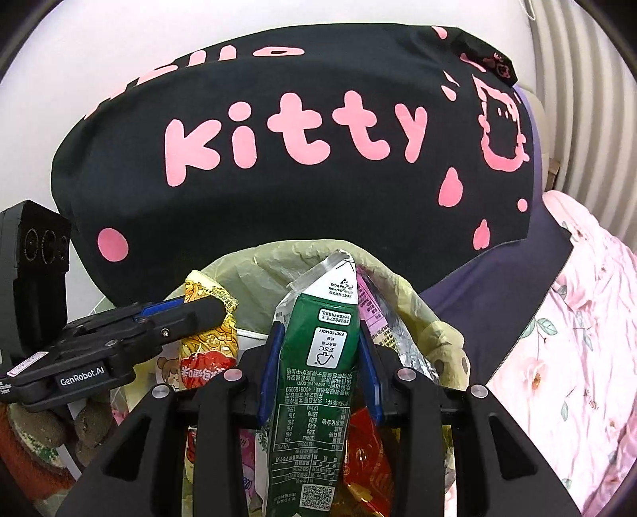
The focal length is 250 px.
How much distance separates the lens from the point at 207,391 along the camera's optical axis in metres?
0.06

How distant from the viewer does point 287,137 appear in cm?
18.9

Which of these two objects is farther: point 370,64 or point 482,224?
point 482,224

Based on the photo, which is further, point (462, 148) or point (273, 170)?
point (462, 148)

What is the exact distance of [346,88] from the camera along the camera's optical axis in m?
0.19

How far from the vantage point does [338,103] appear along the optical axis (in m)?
0.19

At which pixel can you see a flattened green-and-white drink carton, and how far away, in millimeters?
[315, 378], 95 millimeters

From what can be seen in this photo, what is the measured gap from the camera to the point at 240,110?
17.4 cm

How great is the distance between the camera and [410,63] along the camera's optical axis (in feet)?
0.72

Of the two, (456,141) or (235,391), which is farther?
(456,141)

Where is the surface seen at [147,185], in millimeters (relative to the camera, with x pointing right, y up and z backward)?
(-146, 69, -164)

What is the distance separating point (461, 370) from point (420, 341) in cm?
2.7

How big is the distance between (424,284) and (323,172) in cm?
28.5

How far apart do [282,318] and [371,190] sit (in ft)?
0.56

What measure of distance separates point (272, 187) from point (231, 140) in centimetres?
5.5

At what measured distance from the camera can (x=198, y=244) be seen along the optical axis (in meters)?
0.19

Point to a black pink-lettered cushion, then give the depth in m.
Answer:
(279, 158), 0.192 m

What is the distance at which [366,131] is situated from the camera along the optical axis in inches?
8.29

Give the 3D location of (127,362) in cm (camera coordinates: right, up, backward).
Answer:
(-7.2, -3.6, -6.7)
